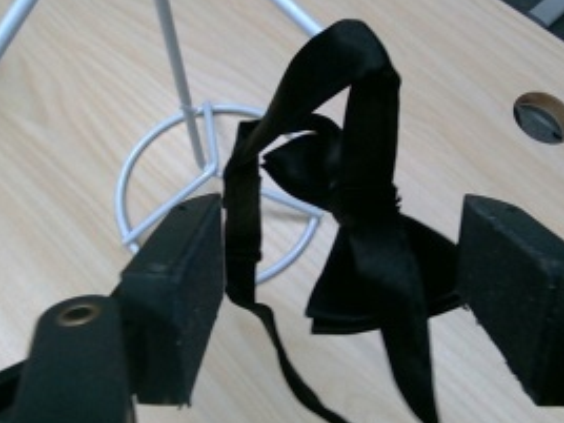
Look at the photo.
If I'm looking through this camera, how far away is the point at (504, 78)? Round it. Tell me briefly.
The point at (504, 78) sits about 36 centimetres away.

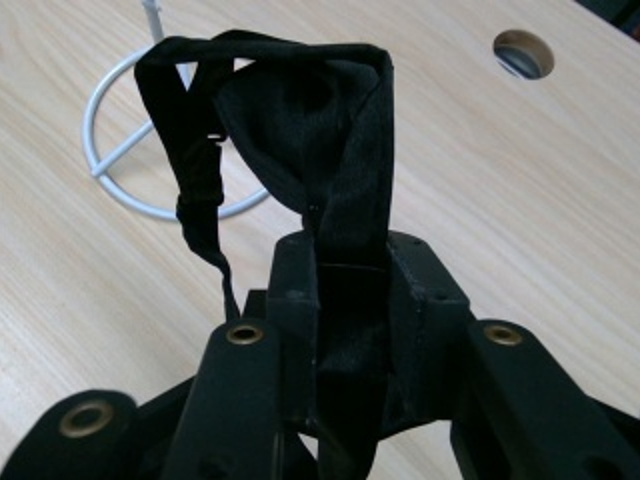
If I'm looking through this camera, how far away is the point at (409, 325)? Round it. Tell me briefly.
The point at (409, 325) sits about 8 centimetres away.

